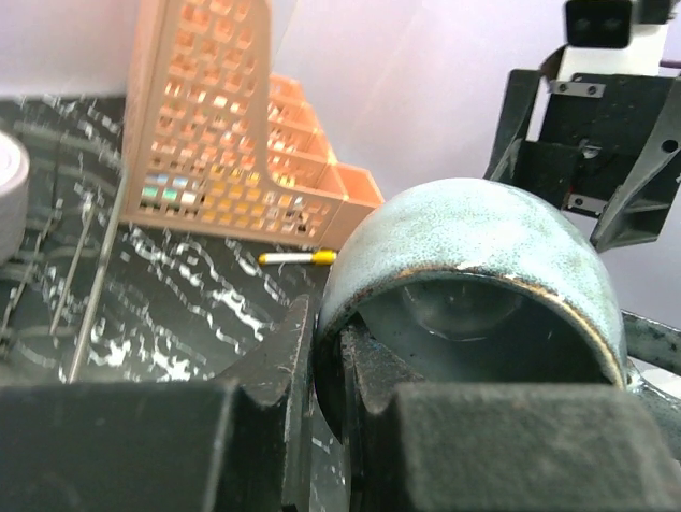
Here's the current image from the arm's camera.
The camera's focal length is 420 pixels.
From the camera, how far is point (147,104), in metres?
The camera is 0.380 metres from point (147,104).
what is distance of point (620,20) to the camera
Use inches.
That's 10.9 inches.
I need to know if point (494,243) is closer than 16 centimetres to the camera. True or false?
True
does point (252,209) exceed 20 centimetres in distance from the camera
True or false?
True
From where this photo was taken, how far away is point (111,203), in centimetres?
Somewhere near 47.1 centimetres.
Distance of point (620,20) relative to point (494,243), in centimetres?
They're about 27.1 centimetres apart.
